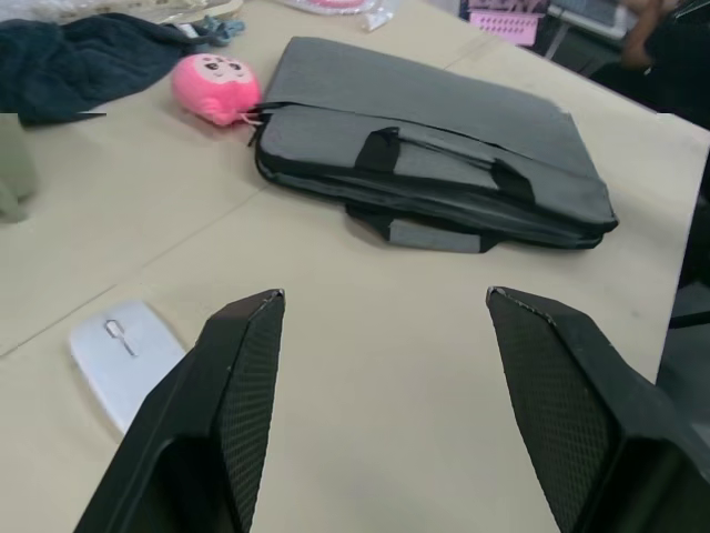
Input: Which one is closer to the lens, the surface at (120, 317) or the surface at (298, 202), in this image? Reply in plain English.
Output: I'd say the surface at (120, 317).
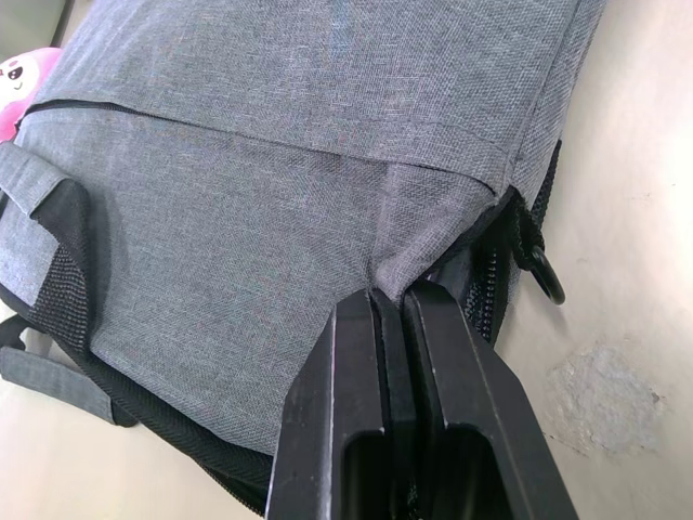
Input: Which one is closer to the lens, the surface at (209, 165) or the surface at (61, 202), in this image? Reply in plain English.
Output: I'd say the surface at (209, 165).
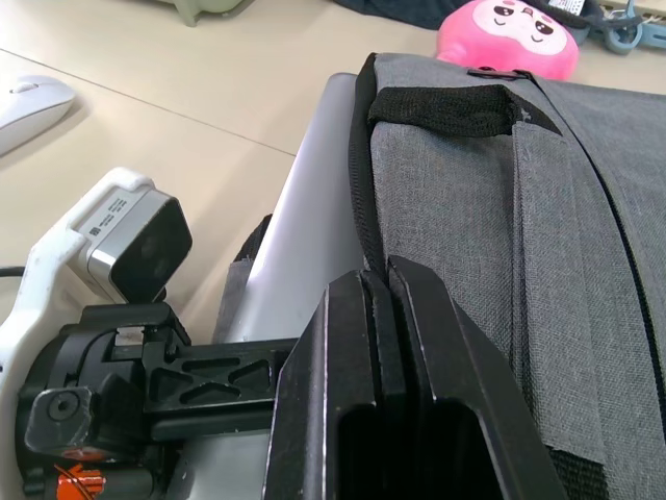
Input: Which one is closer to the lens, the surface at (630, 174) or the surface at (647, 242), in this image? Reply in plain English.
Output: I'd say the surface at (647, 242).
